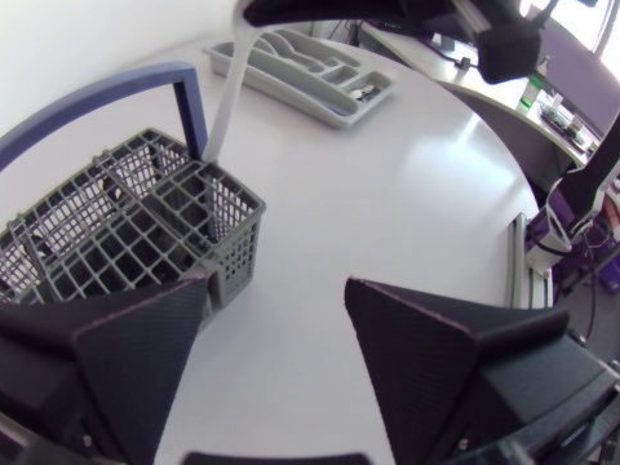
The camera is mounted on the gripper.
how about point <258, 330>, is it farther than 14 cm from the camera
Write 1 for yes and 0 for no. 1
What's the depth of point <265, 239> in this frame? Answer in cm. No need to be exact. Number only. 33
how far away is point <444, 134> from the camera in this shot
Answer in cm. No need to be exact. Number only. 58
